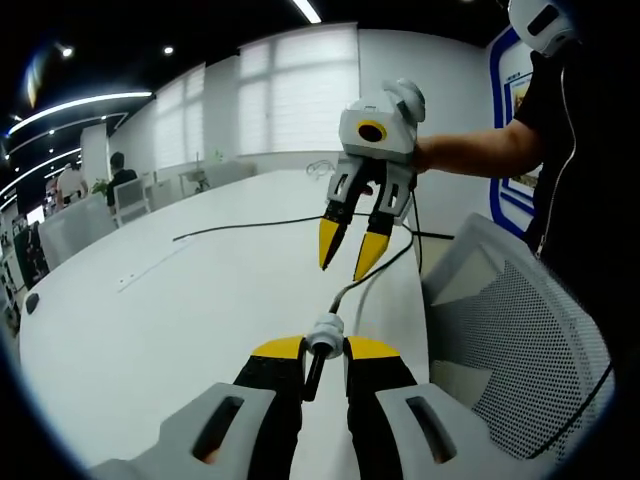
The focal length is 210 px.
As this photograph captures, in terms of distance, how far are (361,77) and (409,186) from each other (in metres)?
2.44

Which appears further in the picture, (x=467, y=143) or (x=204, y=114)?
(x=204, y=114)

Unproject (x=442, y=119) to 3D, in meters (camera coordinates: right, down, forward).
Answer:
(1.274, -1.315, 1.732)

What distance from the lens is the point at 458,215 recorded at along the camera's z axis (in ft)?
6.83

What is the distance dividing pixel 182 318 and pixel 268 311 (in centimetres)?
14.5

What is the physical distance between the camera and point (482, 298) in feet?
0.72

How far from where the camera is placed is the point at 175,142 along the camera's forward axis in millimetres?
2859

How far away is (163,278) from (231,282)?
17.4 centimetres

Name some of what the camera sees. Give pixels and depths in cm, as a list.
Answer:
- gland (324,334): 11.5 cm
- bare forearm (471,151): 24.4 cm

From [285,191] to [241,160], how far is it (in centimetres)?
208.3

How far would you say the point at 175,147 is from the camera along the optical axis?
2901 millimetres

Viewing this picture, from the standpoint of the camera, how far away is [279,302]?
319 mm

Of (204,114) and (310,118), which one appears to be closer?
(310,118)

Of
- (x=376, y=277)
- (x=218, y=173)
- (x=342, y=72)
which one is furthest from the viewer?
(x=342, y=72)

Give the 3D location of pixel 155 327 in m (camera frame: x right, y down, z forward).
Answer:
(-0.266, 0.135, 0.237)

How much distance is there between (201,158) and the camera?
9.376ft

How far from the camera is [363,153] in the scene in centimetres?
20.9

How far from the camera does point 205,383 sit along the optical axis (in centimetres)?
17.6
